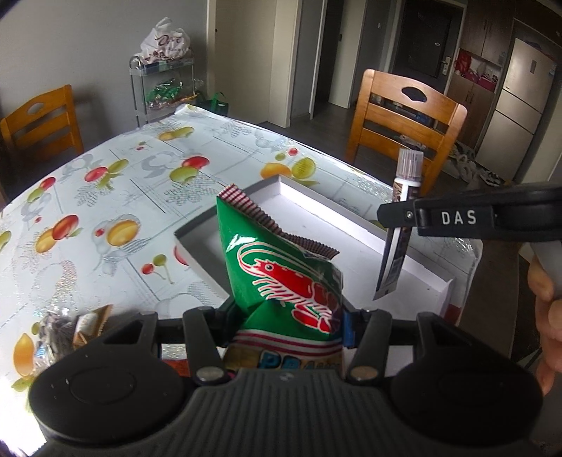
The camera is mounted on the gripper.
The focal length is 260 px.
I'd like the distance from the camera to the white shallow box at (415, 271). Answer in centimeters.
30.9 cm
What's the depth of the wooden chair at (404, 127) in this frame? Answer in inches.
34.2 in
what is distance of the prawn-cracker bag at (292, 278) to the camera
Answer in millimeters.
113 mm
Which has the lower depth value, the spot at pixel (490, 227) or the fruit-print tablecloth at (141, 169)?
the spot at pixel (490, 227)
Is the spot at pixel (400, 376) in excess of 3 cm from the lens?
yes
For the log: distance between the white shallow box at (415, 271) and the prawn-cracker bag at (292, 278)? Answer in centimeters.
26.0 cm
